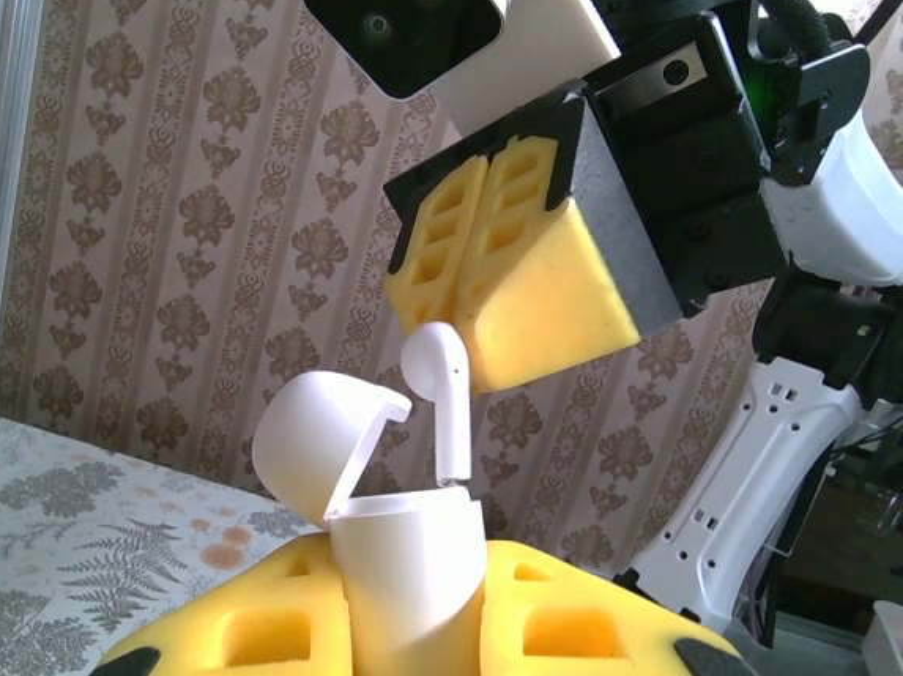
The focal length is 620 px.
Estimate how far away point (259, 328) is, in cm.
74.6
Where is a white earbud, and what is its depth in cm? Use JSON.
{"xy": [435, 356], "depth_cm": 11.1}
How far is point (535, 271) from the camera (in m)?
0.118
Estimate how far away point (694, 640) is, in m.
0.062
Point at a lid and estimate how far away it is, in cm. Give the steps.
Position in the image: (320, 430)
Edge pixels: (275, 497), (359, 380)
Size in the image = √((359 − 275)² + (497 − 380)²) = 144 px
Actual size ≈ 1.9 cm
Depth = focal length × actual size ÷ size in the image = 620 × 1.9 ÷ 144 = 8.2 cm
